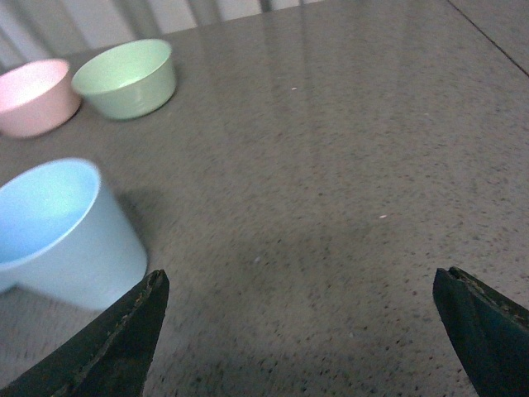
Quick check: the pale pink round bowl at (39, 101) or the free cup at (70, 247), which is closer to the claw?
The free cup is closer.
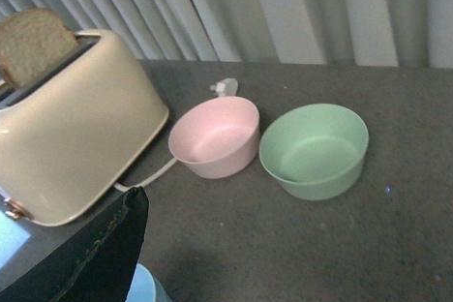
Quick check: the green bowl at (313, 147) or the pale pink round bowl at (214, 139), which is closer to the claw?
The green bowl is closer.
